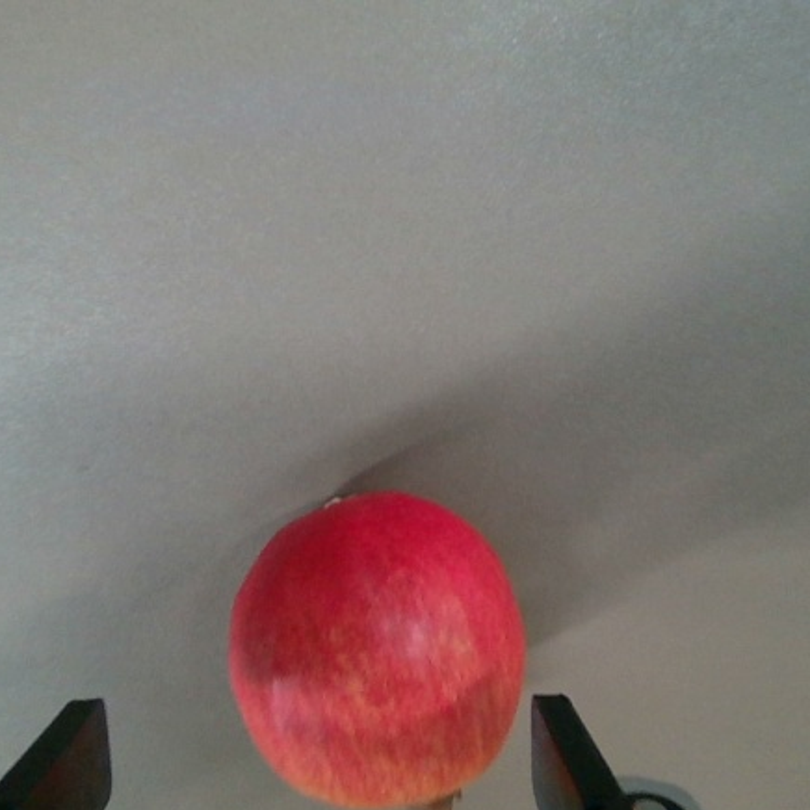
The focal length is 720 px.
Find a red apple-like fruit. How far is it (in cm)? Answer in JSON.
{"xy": [378, 636], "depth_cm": 15.8}
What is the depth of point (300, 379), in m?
0.202
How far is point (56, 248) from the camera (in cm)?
19.4
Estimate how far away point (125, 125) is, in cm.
18.3
